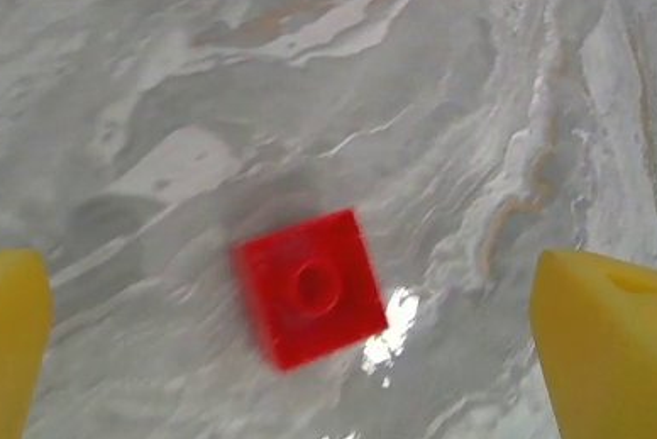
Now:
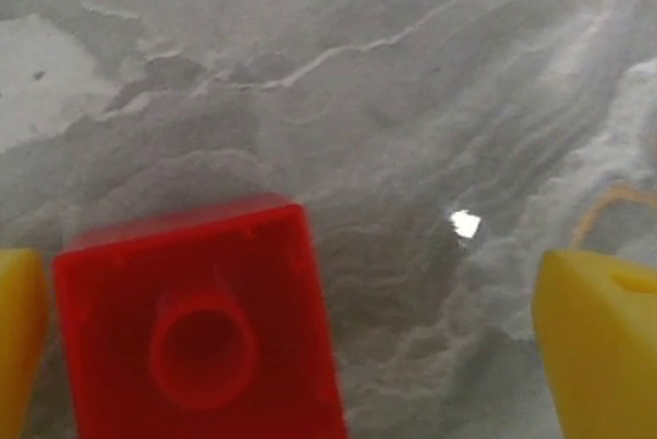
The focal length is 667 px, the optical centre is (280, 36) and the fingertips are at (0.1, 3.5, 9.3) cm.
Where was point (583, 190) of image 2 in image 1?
[495, 205]
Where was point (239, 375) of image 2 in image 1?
[335, 296]
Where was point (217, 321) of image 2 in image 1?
[318, 274]
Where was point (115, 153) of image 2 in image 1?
[245, 198]
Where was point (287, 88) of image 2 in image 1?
[331, 157]
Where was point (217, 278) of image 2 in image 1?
[318, 250]
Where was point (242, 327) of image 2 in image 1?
[333, 273]
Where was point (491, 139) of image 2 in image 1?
[442, 179]
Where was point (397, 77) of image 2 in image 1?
[389, 147]
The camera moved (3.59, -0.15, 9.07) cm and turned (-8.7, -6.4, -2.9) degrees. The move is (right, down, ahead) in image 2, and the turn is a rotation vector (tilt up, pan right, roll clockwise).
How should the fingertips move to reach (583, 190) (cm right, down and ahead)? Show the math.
Match in image 1: (495, 205)
Lens distortion: small
With the camera's turn undone = (495, 205) rotated by (8.7, 6.4, 2.9) degrees = (567, 118)
Parallax in y = 118 - 190 = -72 px
Pixels from centre = 118 - 36 = 82 px
Depth = (focal length · move down - pixels from centre · move ahead) / parallax = (667 · (-0.15) - 82 · 9.07) / (-72) = (-100.05 - 743.74) / (-72) = -843.79 / (-72) = 11.7 cm
Right of the camera = (x - centre x) · depth / focal length = (583 - 280) · 11.7 / 667 = 5.3 cm
Down from the camera = (y - centre y) · depth / focal length = (190 - 36) · 11.7 / 667 = 2.7 cm
Offset = (right, down, depth) - fingertips = (5.3, 2.7, 11.7) - (0.1, 3.5, 9.3) = (5.2, -0.8, 2.4) cm
Would closing now pinch that exact spot? no
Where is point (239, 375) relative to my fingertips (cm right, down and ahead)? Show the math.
Match in image 1: (335, 296)
Lens distortion: small
With the camera's turn undone = (335, 296) rotated by (8.7, 6.4, 2.9) degrees = (396, 192)
Parallax in y = 192 - 375 = -183 px
Pixels from centre = 192 - 36 = 156 px
Depth = (focal length · move down - pixels from centre · move ahead) / parallax = (667 · (-0.15) - 156 · 9.07) / (-183) = (-100.05 - 1414.92) / (-183) = -1514.97 / (-183) = 8.3 cm
Right of the camera = (x - centre x) · depth / focal length = (239 - 280) · 8.3 / 667 = -0.5 cm
Down from the camera = (y - centre y) · depth / focal length = (375 - 36) · 8.3 / 667 = 4.2 cm
Offset = (right, down, depth) - fingertips = (-0.5, 4.2, 8.3) - (0.1, 3.5, 9.3) = (-0.6, 0.7, -1.0) cm
Would closing now pinch that exact spot? yes
